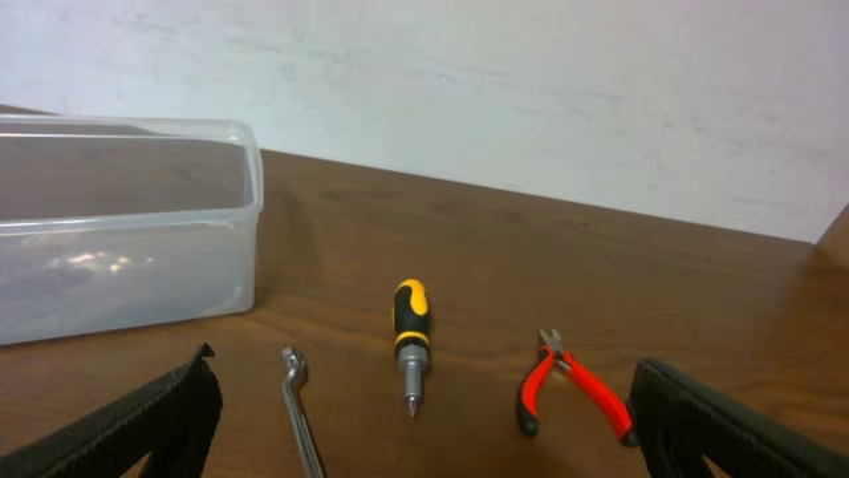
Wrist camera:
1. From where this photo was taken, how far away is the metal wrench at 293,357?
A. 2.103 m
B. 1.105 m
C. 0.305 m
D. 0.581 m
C
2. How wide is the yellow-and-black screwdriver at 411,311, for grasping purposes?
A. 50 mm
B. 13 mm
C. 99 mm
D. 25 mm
D
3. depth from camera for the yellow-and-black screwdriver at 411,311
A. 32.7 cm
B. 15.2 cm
A
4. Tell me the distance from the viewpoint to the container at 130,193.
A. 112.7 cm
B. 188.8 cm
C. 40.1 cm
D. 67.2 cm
C
